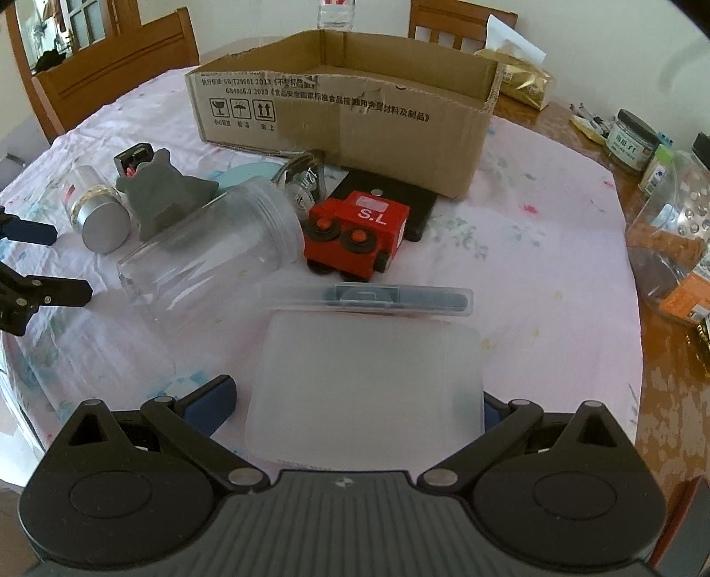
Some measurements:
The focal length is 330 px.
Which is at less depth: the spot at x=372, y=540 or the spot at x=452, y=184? spot at x=372, y=540
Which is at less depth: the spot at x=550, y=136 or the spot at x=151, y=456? spot at x=151, y=456
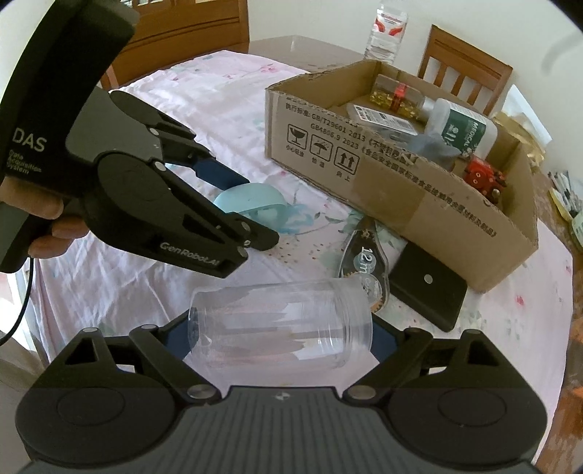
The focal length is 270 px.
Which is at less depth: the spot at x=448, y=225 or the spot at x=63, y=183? spot at x=63, y=183
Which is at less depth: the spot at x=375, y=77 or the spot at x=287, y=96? spot at x=287, y=96
